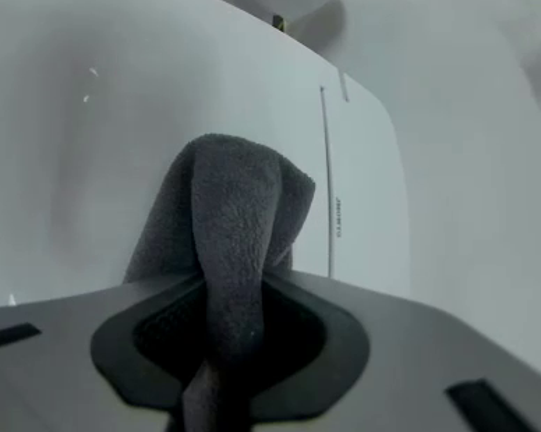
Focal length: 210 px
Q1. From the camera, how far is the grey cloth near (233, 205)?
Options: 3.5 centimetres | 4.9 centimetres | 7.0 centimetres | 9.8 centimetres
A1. 9.8 centimetres

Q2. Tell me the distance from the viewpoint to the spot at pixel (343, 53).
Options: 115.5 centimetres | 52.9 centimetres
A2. 52.9 centimetres

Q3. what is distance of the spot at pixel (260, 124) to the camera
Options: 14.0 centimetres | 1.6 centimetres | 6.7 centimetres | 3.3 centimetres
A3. 14.0 centimetres

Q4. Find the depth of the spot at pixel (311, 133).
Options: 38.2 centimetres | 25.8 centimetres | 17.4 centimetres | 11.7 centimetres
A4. 17.4 centimetres

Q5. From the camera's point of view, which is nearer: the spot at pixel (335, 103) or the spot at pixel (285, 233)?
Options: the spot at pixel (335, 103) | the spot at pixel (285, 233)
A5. the spot at pixel (285, 233)

